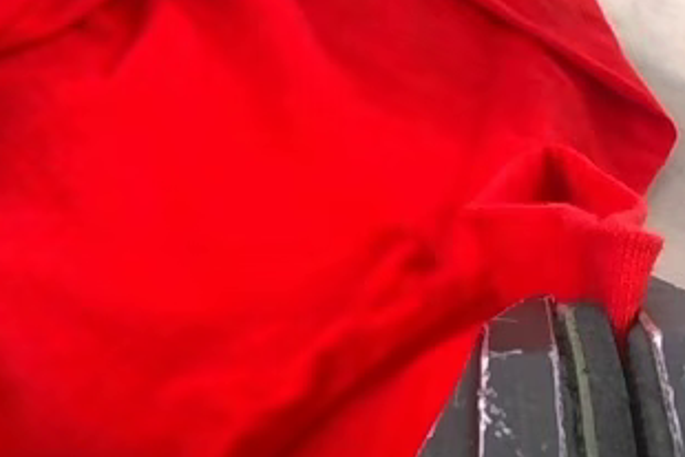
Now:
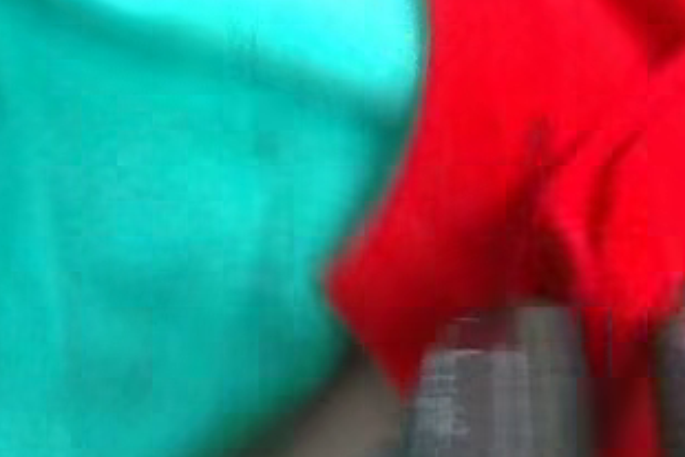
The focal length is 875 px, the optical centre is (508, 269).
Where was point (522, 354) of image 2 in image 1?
moved
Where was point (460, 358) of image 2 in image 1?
moved
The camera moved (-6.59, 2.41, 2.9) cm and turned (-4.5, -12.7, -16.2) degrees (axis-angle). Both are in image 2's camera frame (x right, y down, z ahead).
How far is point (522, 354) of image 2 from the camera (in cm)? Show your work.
Match in image 1: it moved, so can't triangulate
Depth: about 7.5 cm
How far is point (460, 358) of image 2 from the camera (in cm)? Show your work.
Match in image 1: it moved, so can't triangulate
Depth: about 7.4 cm
